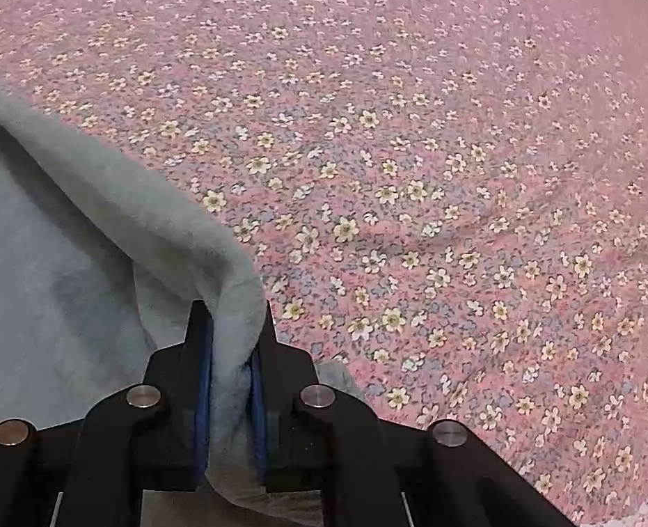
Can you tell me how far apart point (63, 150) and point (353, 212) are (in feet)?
0.440

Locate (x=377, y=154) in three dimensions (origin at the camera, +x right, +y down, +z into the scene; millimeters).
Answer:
(29, -55, 217)

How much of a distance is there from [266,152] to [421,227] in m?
0.085

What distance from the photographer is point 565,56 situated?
299 millimetres

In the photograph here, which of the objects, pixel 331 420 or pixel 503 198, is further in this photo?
pixel 503 198

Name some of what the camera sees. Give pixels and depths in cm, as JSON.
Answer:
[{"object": "pink flowered bed", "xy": [372, 13], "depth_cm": 28.2}]

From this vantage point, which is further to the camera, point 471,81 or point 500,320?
point 471,81

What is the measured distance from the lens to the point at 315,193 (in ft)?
0.660

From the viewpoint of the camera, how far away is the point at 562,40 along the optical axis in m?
0.313

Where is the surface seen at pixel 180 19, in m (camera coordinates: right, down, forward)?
(-0.096, -0.171, 0.256)

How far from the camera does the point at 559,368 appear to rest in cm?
17.4

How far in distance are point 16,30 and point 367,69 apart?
0.902 ft

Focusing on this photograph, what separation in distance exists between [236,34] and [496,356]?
24.5cm

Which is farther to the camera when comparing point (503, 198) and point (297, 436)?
point (503, 198)

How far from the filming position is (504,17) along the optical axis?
12.30 inches

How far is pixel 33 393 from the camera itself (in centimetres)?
12.5

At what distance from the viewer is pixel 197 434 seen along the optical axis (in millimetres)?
72

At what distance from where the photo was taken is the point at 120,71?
0.749 feet
